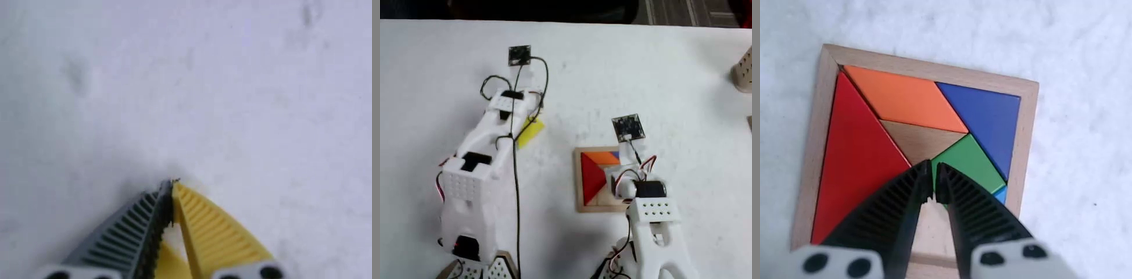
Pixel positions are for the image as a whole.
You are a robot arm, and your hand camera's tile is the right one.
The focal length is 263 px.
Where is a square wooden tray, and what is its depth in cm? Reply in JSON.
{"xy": [1024, 146], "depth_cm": 14.4}
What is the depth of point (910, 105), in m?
0.14
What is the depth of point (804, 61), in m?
0.15
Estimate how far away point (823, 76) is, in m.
0.14
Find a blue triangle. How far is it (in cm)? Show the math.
Position in the image: (989, 119)
Endpoints: (970, 132), (1020, 97)
Size in pixels = sqrt((1020 - 970)^2 + (132 - 97)^2) = 61 px
Actual size: about 3.3 cm
Depth = focal length * actual size / size in pixels = 263 * 3.3 / 61 = 14.2 cm
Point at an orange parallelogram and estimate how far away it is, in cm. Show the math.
Position in the image: (902, 99)
Endpoints: (902, 122), (910, 76)
Size in pixels = sqrt((910 - 902)^2 + (122 - 76)^2) = 47 px
Actual size: about 2.5 cm
Depth = focal length * actual size / size in pixels = 263 * 2.5 / 47 = 14.0 cm
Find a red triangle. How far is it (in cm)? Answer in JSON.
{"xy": [853, 157], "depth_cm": 14.3}
